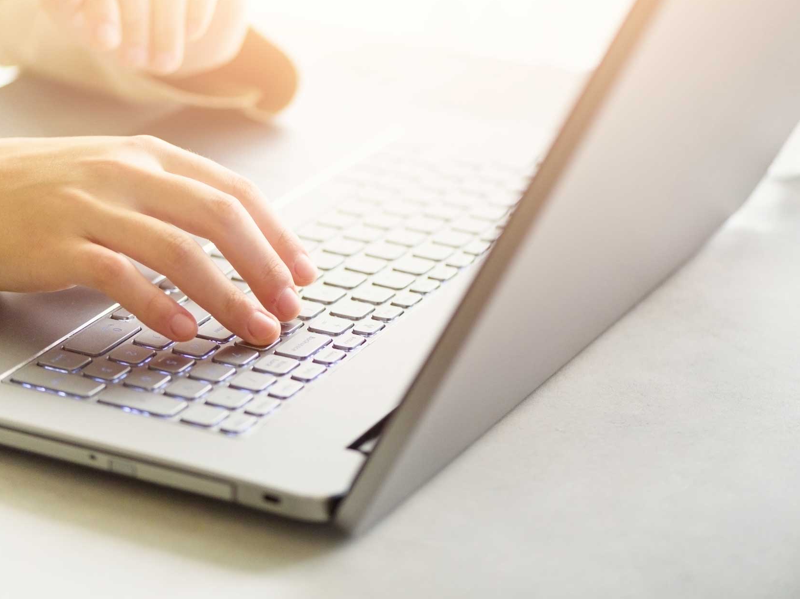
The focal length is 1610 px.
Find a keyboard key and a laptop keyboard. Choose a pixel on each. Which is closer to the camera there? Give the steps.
Keyboard key: pixel (56, 381), depth ≈ 59.6 cm
Laptop keyboard: pixel (339, 309), depth ≈ 65.7 cm
Comparison: 59.6 < 65.7
Closer to the camera: keyboard key
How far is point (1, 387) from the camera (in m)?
0.590
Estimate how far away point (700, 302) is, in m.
0.700
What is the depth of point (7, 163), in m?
0.679
